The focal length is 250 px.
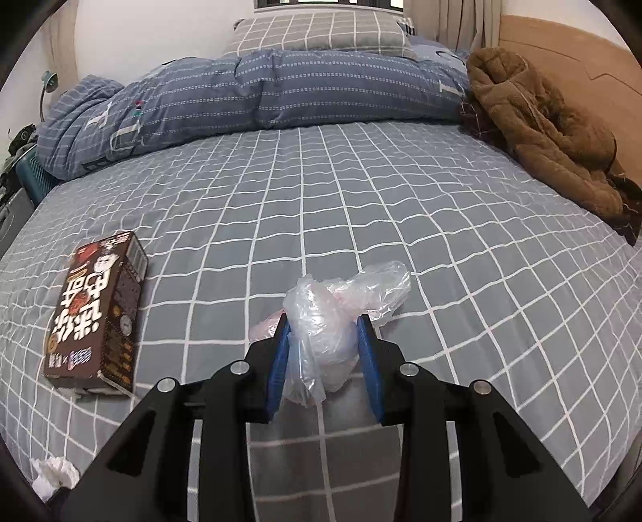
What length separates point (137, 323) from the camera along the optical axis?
170mm

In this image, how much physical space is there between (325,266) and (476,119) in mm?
654

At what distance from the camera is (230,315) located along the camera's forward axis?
7.14 inches

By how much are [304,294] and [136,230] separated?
30.4cm

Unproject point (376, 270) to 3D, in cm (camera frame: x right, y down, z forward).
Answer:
(3.1, 0.5, 15.0)

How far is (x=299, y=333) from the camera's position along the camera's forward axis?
0.371 ft

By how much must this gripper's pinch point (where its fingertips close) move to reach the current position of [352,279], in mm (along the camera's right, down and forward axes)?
(14, -26, 17)

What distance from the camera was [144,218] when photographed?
0.967 feet

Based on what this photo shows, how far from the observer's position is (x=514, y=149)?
1.425 feet

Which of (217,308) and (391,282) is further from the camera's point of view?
(217,308)

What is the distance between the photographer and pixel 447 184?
1.074ft

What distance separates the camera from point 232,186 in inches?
13.54

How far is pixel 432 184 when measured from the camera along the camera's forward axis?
1.076 ft

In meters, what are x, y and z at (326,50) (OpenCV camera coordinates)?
(-0.001, -0.603, 0.515)

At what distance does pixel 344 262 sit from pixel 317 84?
50.4 cm

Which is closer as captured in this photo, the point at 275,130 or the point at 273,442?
the point at 273,442

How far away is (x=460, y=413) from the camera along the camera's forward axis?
62mm

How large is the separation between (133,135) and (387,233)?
0.734 m

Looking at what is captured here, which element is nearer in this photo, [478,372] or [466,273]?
[478,372]

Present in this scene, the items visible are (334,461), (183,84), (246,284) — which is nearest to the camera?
(334,461)

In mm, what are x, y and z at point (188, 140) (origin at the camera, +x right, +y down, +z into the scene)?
(-372, -327, 533)

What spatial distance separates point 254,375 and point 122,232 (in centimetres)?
22.4

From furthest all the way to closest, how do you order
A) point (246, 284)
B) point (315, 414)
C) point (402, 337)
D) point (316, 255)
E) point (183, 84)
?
1. point (183, 84)
2. point (316, 255)
3. point (246, 284)
4. point (402, 337)
5. point (315, 414)

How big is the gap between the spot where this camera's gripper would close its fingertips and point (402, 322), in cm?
7.5

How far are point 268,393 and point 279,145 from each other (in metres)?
0.506

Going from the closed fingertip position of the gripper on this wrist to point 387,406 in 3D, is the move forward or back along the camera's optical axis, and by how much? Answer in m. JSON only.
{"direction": "back", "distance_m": 0.065}

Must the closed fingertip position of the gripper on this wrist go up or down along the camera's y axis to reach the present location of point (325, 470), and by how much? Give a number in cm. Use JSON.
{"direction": "down", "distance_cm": 8.6}
